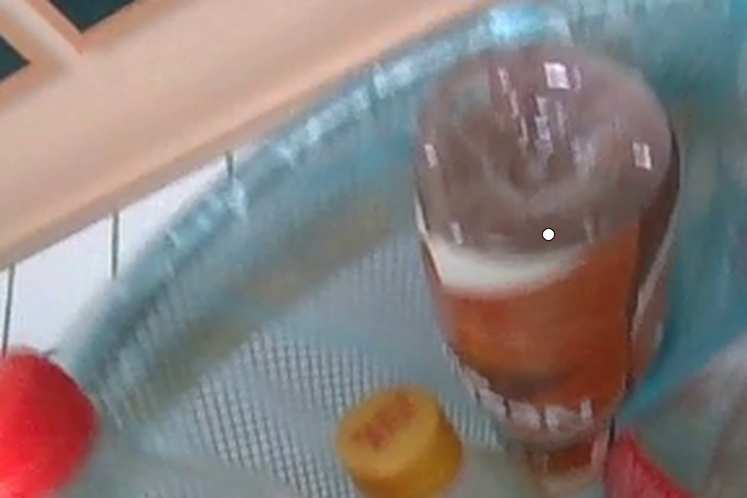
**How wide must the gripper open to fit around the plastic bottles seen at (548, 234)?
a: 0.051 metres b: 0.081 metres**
a

